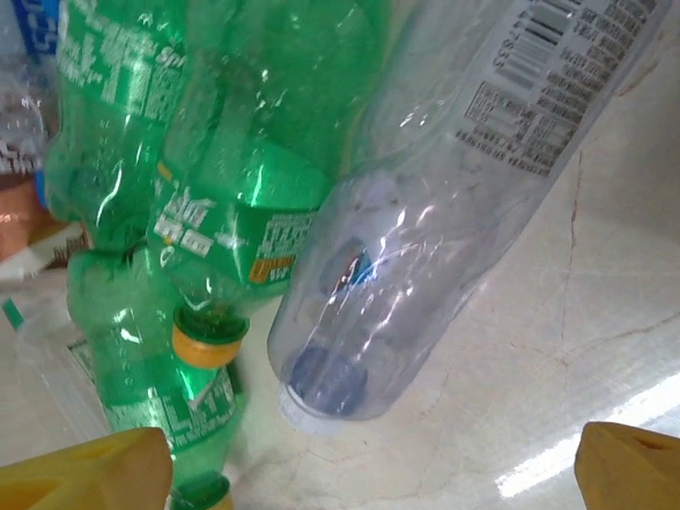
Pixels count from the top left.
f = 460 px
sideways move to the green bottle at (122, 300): left: 4.3 inches
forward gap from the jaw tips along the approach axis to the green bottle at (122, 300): 4.2 inches
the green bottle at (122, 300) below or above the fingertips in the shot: above
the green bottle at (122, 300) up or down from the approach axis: down
